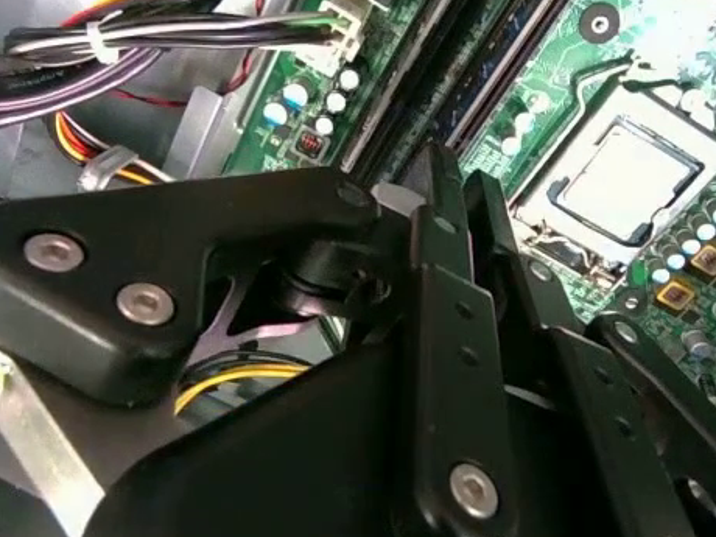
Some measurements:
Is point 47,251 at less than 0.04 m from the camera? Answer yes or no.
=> no
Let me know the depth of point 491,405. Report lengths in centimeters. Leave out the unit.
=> 7.8
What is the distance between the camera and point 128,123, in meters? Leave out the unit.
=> 0.234
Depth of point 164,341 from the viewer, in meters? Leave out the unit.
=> 0.072
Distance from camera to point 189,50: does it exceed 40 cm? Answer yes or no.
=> no
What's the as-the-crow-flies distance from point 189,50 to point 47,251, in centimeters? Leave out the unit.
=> 16.3
